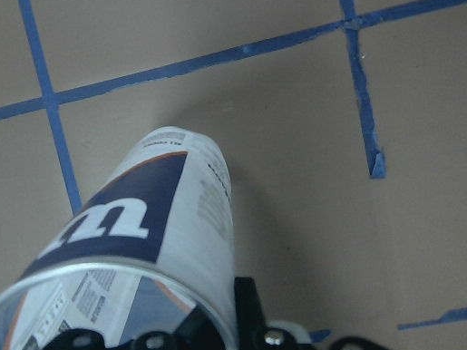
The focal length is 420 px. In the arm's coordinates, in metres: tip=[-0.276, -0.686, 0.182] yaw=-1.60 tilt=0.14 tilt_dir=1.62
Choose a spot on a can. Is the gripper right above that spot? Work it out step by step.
Can: at (143, 255)
Spot straight below the gripper: (239, 199)
Error right in the picture ≈ -0.024 m
Error up in the picture ≈ 0.030 m, ignoring height (the point only appears below the landing spot because of the viewpoint)
Picture right, in the arm's axes = (cos(yaw), sin(yaw)) = (cos(-1.60), sin(-1.60)) = (-0.029, -1.000)
Picture up, in the arm's axes = (-sin(yaw), cos(yaw)) = (1.000, -0.029)
Move = error right × picture right + error up × picture up = -0.024 × (-0.029, -1.000) + 0.030 × (1.000, -0.029) = (0.031, 0.023) m
New position = tip + move = (-0.276, -0.686) + (0.031, 0.023) = (-0.245, -0.663) m
Length of the move = √(0.031² + 0.023²) = 0.039 m
Lined up (within 0.02 m)? 0.039 ≥ 0.02, so no
